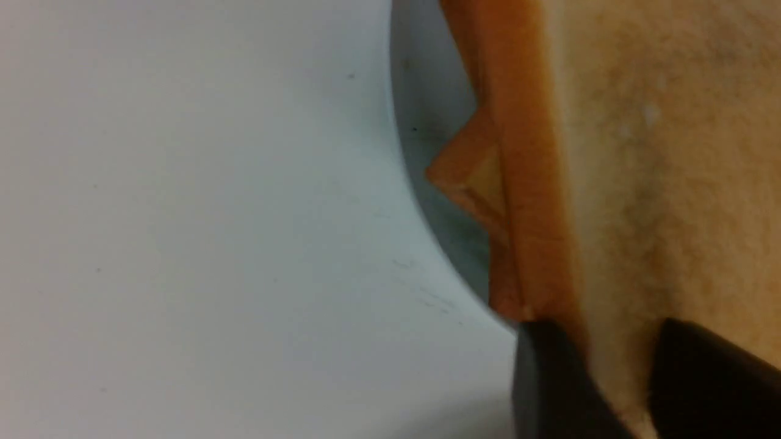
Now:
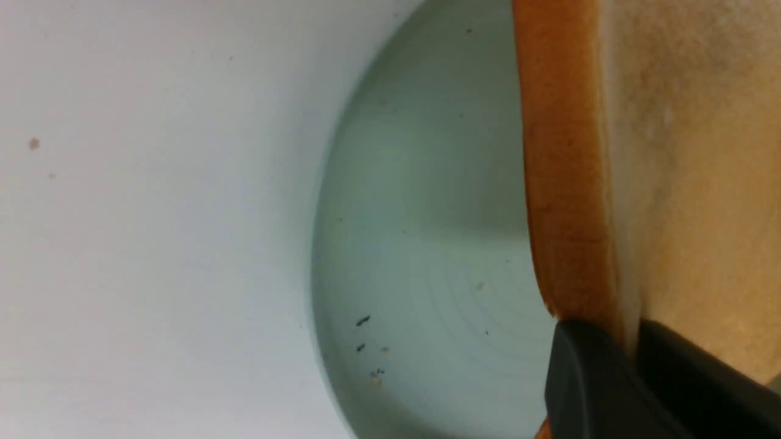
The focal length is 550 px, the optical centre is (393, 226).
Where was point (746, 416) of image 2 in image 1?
on the gripper
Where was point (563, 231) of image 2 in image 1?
moved
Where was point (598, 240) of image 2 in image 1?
moved
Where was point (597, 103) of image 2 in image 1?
moved
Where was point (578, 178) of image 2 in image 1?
moved
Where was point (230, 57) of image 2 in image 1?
out of view
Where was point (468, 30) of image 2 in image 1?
out of view
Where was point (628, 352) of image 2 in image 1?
on the gripper
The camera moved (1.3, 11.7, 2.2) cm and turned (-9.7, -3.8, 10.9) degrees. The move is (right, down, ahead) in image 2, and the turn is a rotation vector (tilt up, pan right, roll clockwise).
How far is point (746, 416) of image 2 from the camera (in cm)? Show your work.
Match in image 1: it moves with the camera, so can't triangulate
Estimated depth ≈ 8.6 cm
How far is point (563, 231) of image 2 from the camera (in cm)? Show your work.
Match in image 1: it moved, so can't triangulate
Estimated depth ≈ 10.0 cm
